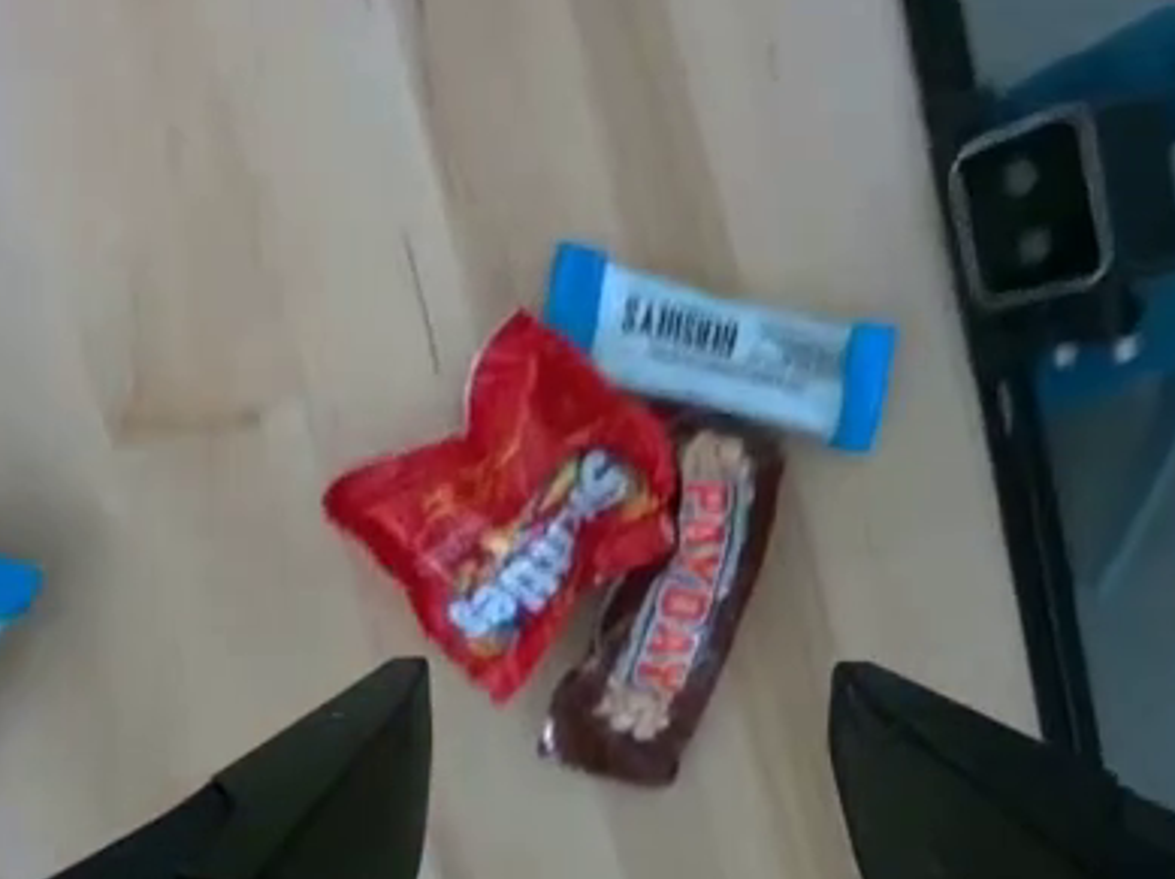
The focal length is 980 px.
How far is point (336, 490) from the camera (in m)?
0.225
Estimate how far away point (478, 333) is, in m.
0.245
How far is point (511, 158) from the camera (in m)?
0.245
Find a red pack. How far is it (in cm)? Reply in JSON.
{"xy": [508, 518], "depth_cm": 22.7}
